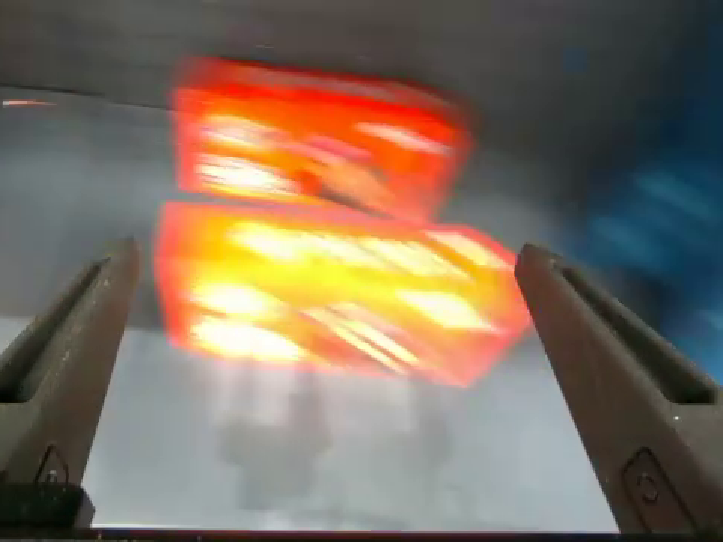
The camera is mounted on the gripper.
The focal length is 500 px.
Q1. Give the true size of the orange box @ <295, 136> along its longest axis.
A. 26 cm
B. 55 cm
C. 117 cm
A1. A.

Q2. Before I do anything, I need to know how wide the orange box @ <295, 136> is.
A. 11 cm
B. 18 cm
A2. A.

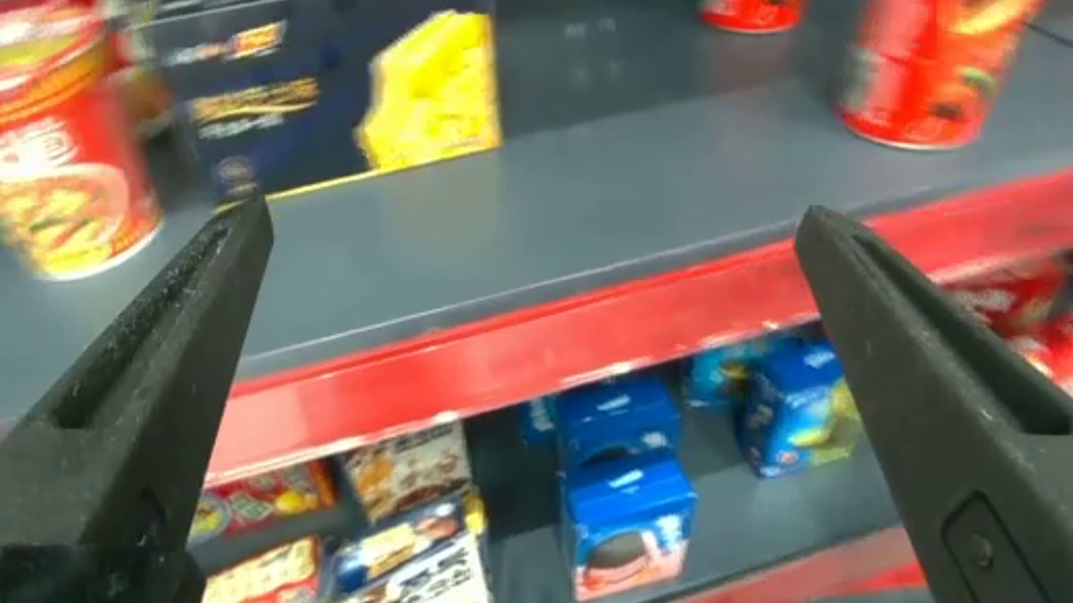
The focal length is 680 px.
Q3. Before I do anything, I need to know how wide the blue box @ <630, 496> is.
A. 18 cm
B. 6 cm
C. 10 cm
D. 32 cm
A3. C.

